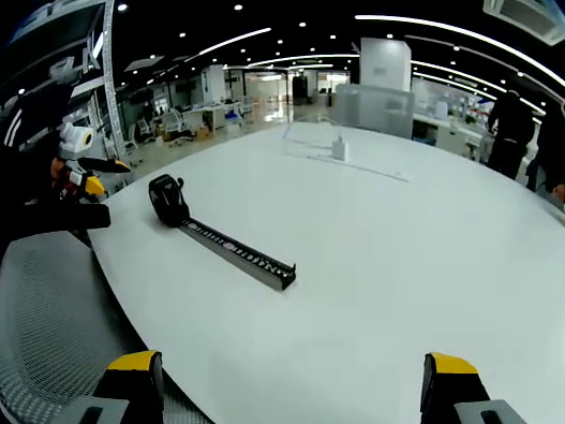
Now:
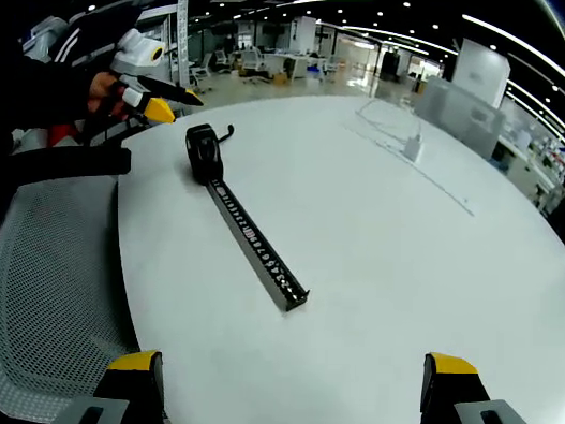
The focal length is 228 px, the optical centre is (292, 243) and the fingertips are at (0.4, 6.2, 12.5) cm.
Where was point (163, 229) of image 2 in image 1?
[150, 266]
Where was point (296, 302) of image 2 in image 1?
[288, 279]
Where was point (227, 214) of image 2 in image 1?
[205, 239]
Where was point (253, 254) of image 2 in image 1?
[238, 259]
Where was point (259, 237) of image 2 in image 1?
[239, 246]
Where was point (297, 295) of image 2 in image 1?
[287, 273]
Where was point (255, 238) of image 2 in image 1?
[236, 248]
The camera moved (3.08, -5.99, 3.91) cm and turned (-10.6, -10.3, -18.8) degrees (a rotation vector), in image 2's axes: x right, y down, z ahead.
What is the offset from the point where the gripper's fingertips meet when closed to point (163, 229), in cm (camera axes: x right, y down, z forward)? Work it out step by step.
Match in image 1: (150, 266)
Lens distortion: too large to triangulate
Depth by eye ≈ 27.2 cm
Right of the camera ≈ -17.5 cm
Down from the camera ≈ -1.9 cm
From the fingertips = (right, down, depth) − fingertips = (-17.5, -1.9, 27.2) − (0.4, 6.2, 12.5) = (-17.9, -8.1, 14.7) cm
Between the fingers? no
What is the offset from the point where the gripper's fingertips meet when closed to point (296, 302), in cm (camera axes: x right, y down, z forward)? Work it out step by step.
Match in image 1: (288, 279)
Lens distortion: small
Corrected for the turn = (288, 279) rotated by (10.6, 10.3, 18.8) degrees = (324, 241)
Shift in y = 241 − 302 = -61 px
Pixels from centre = 241 − 243 = -2 px
Depth = (focal length × move down − pixels from centre × move ahead) ÷ shift = (228 × (-5.99) − (-2) × 3.91) ÷ (-61) = (-1365.72 − (-7.82)) ÷ (-61) = -1357.9 ÷ (-61) = 22.3 cm
Right of the camera = (x − centre x) × depth ÷ focal length = (296 − 292) × 22.3 ÷ 228 = 0.4 cm
Down from the camera = (y − centre y) × depth ÷ focal length = (302 − 243) × 22.3 ÷ 228 = 5.8 cm
From the fingertips = (right, down, depth) − fingertips = (0.4, 5.8, 22.3) − (0.4, 6.2, 12.5) = (0.0, -0.4, 9.8) cm
Between the fingers? no
